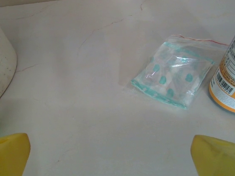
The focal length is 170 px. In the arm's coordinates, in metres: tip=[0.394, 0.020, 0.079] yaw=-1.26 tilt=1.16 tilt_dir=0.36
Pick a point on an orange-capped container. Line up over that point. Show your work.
Orange-capped container: at (229, 79)
Going straight down, the gripper lands at: (120, 168)
Offset right in the picture ≈ 0.100 m
Offset up in the picture ≈ 0.059 m
Picture right, in the arm's axes = (cos(yaw), sin(yaw)) = (cos(-1.26), sin(-1.26)) = (0.306, -0.952)
Picture up, in the arm's axes = (-sin(yaw), cos(yaw)) = (0.952, 0.306)
Move = offset right × picture right + offset up × picture up = 0.100 × (0.306, -0.952) + 0.059 × (0.952, 0.306) = (0.087, -0.077) m
Goal = tip + move = (0.394, 0.020) + (0.087, -0.077) = (0.481, -0.057) m
Length of the move = √(0.087² + (-0.077)²) = 0.116 m
Lined up already (within 0.02 m)? 0.116 ≥ 0.02, so no
